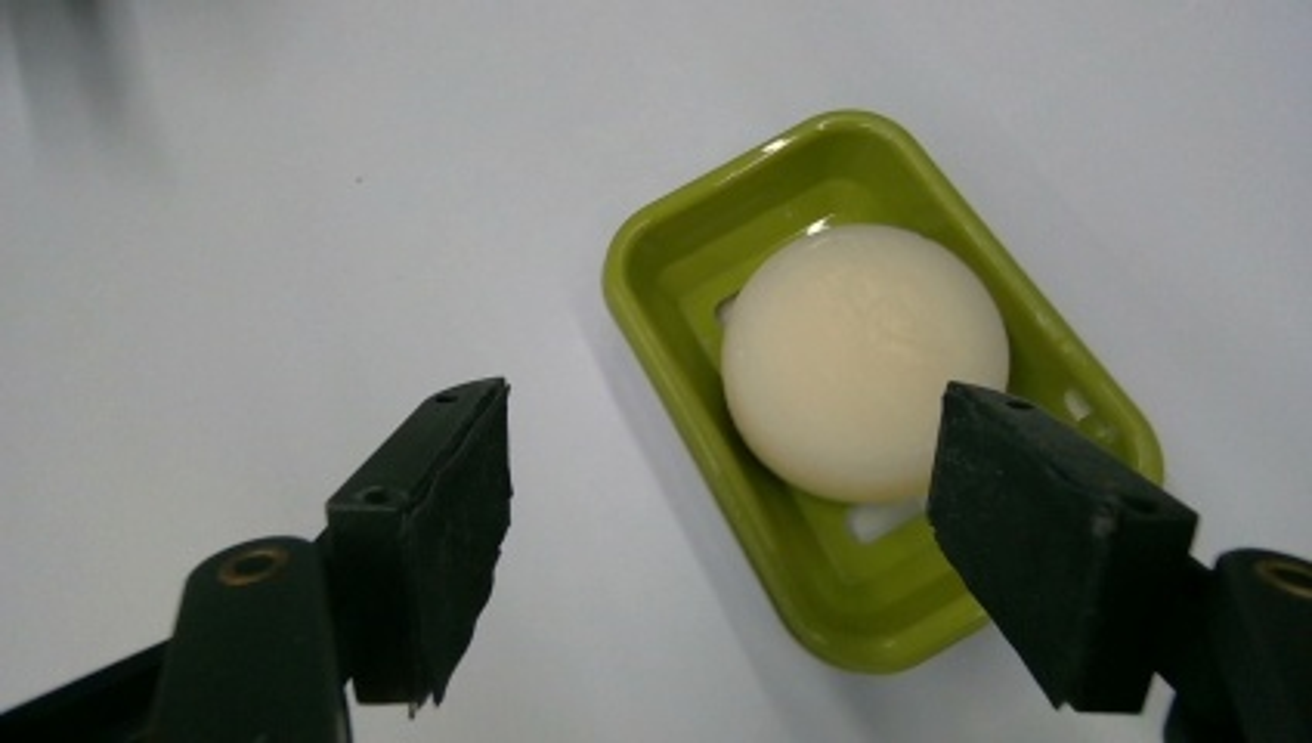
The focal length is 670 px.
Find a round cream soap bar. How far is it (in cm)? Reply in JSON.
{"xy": [861, 376], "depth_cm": 15.4}
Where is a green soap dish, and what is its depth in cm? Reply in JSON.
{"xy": [775, 199], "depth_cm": 19.7}
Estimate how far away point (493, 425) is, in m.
0.088
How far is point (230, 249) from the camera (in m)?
0.246
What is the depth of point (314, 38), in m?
0.273
